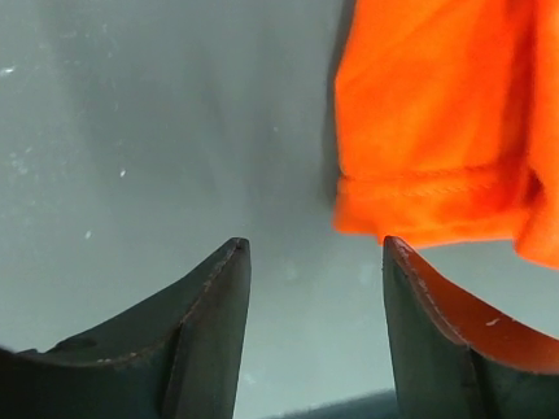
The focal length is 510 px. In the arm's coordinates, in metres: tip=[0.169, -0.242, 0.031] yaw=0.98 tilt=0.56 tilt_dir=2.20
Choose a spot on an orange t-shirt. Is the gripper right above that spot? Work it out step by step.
Orange t-shirt: at (528, 83)
Where the gripper would land: (303, 226)
Gap right in the picture ~ 0.066 m
Gap up in the picture ~ 0.045 m
Picture right, in the arm's axes = (cos(yaw), sin(yaw)) = (cos(0.98), sin(0.98)) = (0.557, 0.830)
Picture up, in the arm's axes = (-sin(yaw), cos(yaw)) = (-0.830, 0.557)
Move = gap right * picture right + gap up * picture up = 0.066 * (0.557, 0.830) + 0.045 * (-0.830, 0.557) = (-0.001, 0.080) m
Target = tip + move = (0.169, -0.242) + (-0.001, 0.080) = (0.168, -0.162) m
Length of the move = sqrt((-0.001)**2 + 0.080**2) = 0.080 m
Lined up (within 0.02 m)? 0.080 >= 0.02, so no
